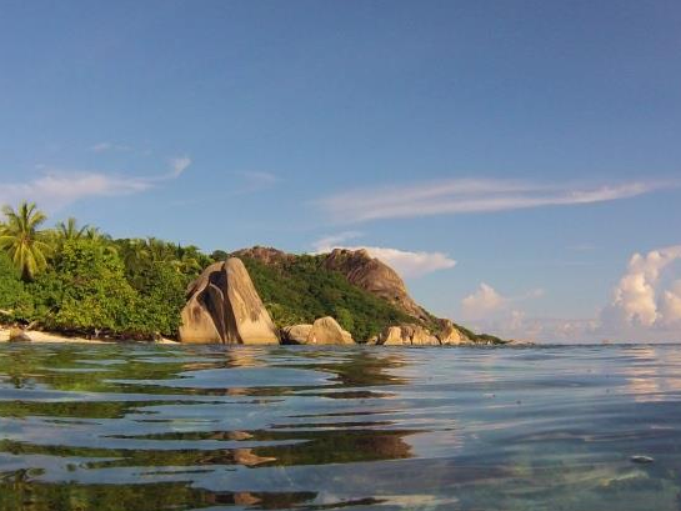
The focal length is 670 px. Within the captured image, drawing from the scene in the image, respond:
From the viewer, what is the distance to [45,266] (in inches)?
1780

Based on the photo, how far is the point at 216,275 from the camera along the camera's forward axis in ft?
130

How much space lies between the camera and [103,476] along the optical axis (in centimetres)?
313

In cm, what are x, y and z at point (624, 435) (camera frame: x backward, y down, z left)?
(-393, 106, -164)

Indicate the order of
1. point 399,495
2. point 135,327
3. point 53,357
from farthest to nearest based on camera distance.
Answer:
1. point 135,327
2. point 53,357
3. point 399,495

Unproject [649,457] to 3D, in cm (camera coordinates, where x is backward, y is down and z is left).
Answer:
(-332, 101, -151)

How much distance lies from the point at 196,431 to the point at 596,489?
275cm

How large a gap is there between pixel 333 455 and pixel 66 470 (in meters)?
1.41

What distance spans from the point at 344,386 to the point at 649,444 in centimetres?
478

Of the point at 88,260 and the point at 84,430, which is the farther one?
the point at 88,260

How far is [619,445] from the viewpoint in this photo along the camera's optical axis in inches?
143

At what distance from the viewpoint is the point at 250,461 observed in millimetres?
3516

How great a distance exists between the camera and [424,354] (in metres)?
19.5

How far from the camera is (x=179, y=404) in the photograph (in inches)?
243

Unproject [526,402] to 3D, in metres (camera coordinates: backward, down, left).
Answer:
(-5.84, 1.29, -1.60)

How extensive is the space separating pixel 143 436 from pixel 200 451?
71 cm

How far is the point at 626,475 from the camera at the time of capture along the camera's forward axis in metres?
3.01

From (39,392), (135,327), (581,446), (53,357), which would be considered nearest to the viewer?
(581,446)

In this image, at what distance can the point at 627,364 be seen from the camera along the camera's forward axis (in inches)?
445

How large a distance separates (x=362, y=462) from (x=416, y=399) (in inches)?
125

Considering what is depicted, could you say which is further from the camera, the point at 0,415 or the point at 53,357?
the point at 53,357

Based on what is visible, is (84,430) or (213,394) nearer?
(84,430)

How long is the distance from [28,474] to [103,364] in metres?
9.77
